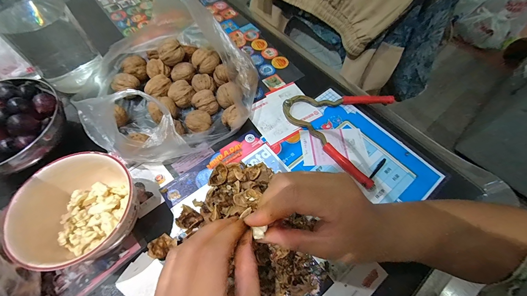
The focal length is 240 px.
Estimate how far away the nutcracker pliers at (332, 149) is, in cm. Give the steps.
Edges: (283, 102), (394, 101)
Physical span across the line of sight ≈ 17.2 cm
Span in the image = √((394 − 283)² + (102 − 101)²) = 111 px
Depth = focal length × physical span / span in the image = 240 × 17.2 / 111 = 37.2 cm
